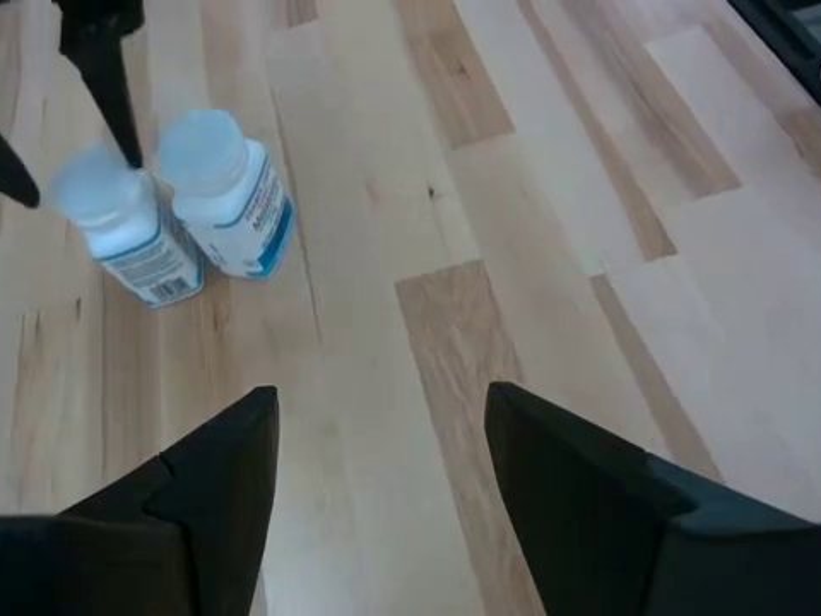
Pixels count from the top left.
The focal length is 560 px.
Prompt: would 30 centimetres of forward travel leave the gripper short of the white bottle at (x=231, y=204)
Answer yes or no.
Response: no

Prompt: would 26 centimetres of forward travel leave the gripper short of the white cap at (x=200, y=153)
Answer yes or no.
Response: no

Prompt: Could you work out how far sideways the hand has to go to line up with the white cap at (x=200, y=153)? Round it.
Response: I'd say 0.07 metres to the left.

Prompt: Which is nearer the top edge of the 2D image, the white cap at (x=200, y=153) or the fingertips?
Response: The white cap at (x=200, y=153) is closer to the top edge than the fingertips.

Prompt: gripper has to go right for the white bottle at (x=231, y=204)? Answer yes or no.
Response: no

